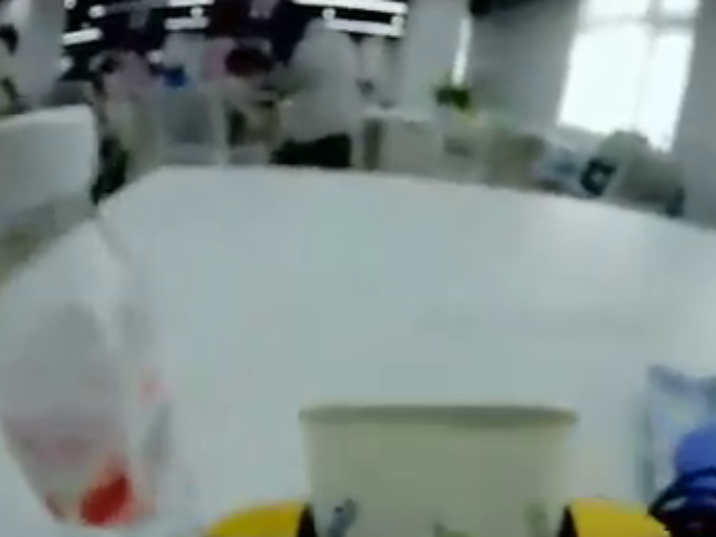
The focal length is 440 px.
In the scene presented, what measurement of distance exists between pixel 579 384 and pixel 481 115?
3.222 m

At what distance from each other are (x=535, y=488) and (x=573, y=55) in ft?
15.300

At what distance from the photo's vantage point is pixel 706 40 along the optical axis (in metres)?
2.058

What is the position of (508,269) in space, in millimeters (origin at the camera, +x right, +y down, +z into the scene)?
(171, -1, 485)

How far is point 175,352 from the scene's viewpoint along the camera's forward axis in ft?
0.963

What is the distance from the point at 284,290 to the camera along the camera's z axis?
0.394 m

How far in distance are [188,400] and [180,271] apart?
0.193m

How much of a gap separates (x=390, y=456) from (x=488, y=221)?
0.636 meters

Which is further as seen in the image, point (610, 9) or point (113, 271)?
point (610, 9)

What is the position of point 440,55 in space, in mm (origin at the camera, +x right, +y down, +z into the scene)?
(906, -2650, 4960)

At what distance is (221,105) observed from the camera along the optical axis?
79.56 inches

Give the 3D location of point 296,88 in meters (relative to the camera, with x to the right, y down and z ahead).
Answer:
(-0.360, -0.984, 2.282)

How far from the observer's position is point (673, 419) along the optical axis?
0.755 feet

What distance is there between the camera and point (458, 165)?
111.64 inches

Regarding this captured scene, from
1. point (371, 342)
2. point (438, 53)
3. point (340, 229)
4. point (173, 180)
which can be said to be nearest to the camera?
point (371, 342)

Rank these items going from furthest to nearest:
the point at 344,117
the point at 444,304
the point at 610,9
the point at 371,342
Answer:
the point at 610,9 → the point at 344,117 → the point at 444,304 → the point at 371,342

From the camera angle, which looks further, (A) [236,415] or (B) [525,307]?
(B) [525,307]

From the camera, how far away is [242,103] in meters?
2.171

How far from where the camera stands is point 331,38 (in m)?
2.191

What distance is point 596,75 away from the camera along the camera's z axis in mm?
3341

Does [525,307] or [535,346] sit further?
[525,307]

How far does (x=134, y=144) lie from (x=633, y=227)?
9.957 ft

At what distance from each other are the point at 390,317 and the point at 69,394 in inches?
11.37
